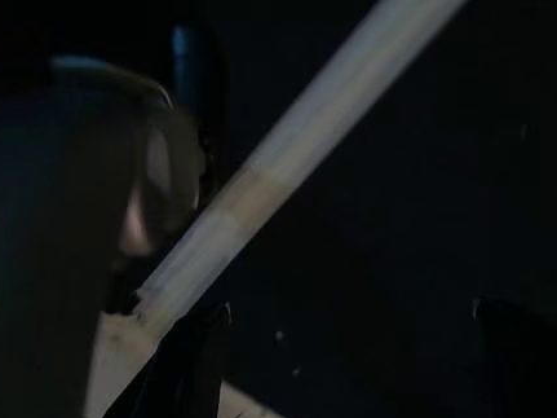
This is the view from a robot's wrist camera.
Less than 970 millimeters between the lens and point (345, 74)? Write 1 for yes and 0 for no.
Answer:
1
What is the range offset of point (255, 399) behind point (428, 122)?
Answer:
~126 millimeters.
Find the distance between point (345, 74) and point (428, 122).
Answer:
~113 millimeters.
Could you check if point (180, 43) is closer to the camera than 500 millimeters? Write 1 for yes and 0 for no.
Answer:
0
Estimate the distance between the camera and point (150, 287).
Answer:
~677 millimeters.
